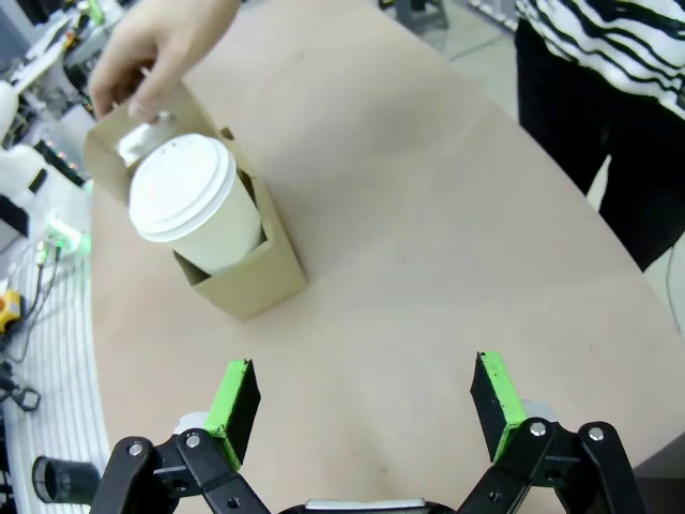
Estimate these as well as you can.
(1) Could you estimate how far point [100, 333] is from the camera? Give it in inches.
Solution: 17.1
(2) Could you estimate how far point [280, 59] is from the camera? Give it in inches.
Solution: 23.6
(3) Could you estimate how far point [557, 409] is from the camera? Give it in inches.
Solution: 11.0
